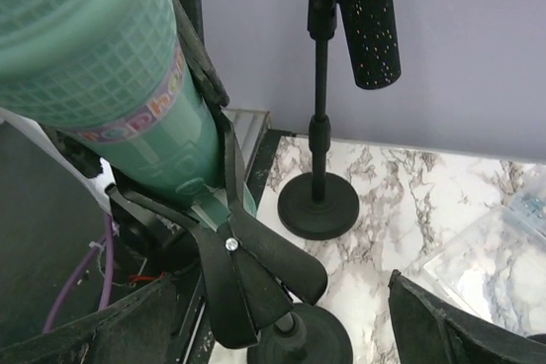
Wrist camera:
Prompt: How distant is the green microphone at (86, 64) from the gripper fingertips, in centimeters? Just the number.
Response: 10.2

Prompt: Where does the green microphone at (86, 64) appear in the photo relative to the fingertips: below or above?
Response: above

